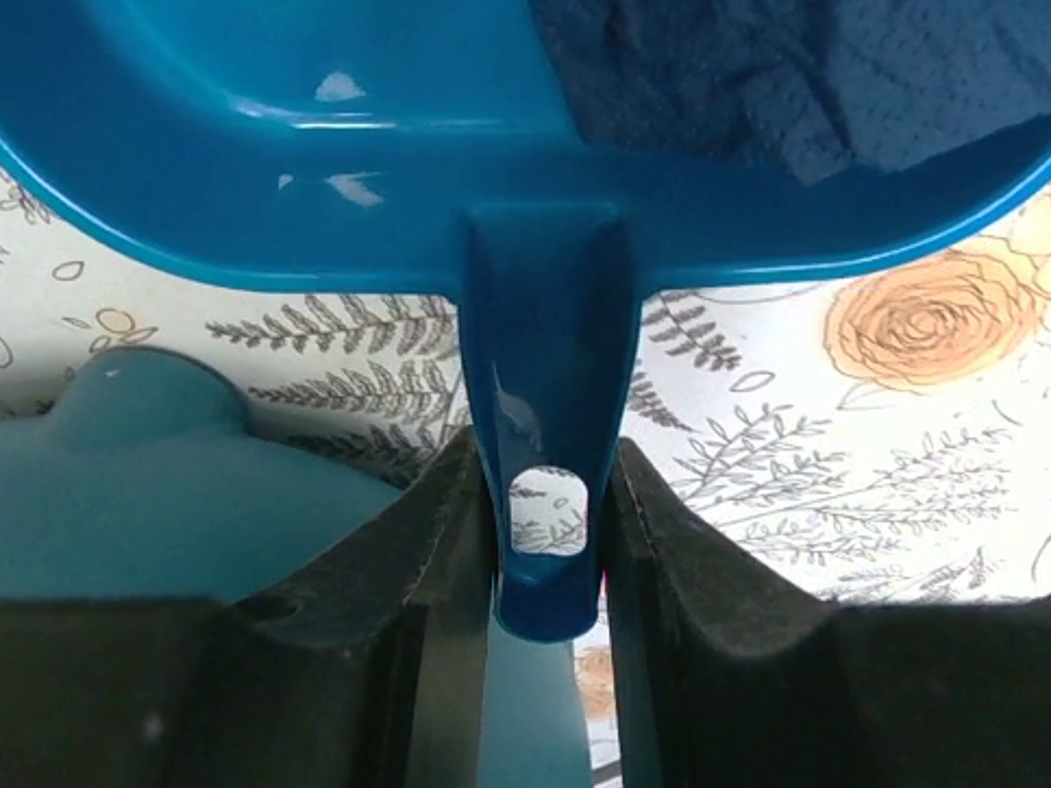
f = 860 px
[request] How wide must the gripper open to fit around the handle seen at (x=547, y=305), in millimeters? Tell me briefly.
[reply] Best guess: 18 millimeters.
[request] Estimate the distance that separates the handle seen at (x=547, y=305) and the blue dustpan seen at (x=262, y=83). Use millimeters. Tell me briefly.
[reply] Straight line: 47 millimeters.
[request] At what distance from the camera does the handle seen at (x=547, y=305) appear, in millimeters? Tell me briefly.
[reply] Around 100 millimeters.
